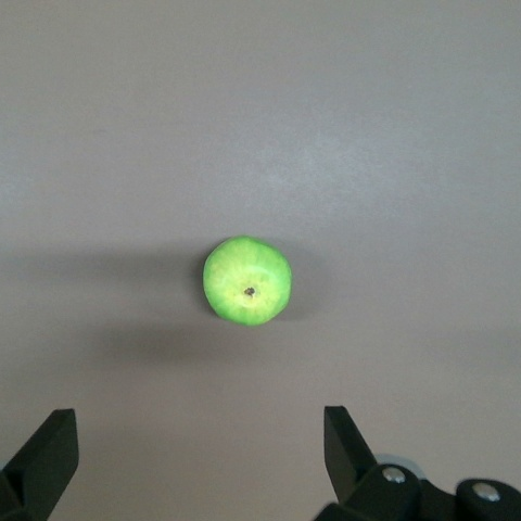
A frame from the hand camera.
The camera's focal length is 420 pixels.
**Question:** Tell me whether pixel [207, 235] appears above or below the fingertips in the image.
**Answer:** Above

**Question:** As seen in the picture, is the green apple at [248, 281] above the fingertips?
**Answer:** Yes

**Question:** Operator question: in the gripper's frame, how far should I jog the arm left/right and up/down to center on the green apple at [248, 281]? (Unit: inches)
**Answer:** Right: 1.1in and up: 0.9in

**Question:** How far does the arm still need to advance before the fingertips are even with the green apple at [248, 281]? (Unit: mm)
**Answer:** 179mm

